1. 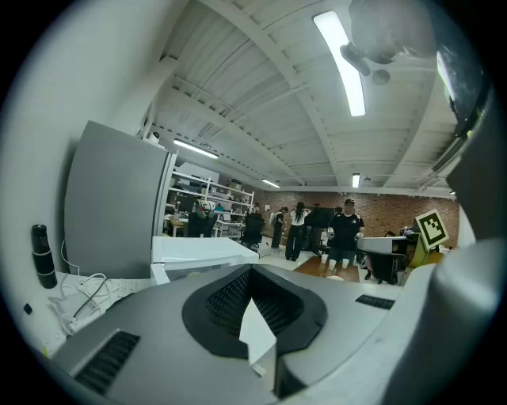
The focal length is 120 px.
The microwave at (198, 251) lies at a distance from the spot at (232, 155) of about 12 feet.
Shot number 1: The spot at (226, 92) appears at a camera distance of 5 feet.
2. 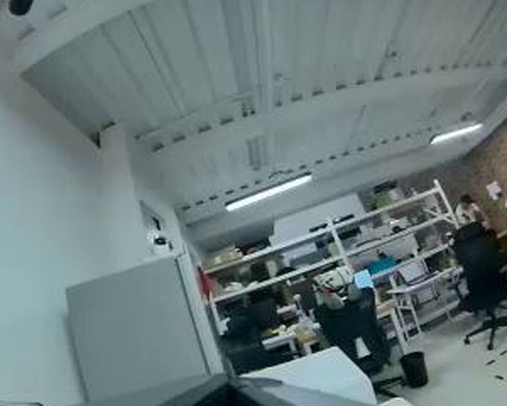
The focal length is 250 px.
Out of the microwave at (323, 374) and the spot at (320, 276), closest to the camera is the microwave at (323, 374).
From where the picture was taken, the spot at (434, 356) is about 7 feet away.
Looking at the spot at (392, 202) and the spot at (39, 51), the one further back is the spot at (392, 202).
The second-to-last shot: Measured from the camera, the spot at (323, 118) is 5 feet away.
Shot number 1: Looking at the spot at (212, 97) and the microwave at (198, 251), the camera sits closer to the microwave at (198, 251).
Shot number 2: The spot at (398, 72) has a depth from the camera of 8 feet.
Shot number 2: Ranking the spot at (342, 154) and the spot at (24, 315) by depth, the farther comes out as the spot at (342, 154).
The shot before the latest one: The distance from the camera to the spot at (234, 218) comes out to 15 feet.
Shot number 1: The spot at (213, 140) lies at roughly 10 feet from the camera.
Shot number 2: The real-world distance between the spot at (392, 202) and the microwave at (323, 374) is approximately 12 feet.
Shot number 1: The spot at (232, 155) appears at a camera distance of 12 feet.
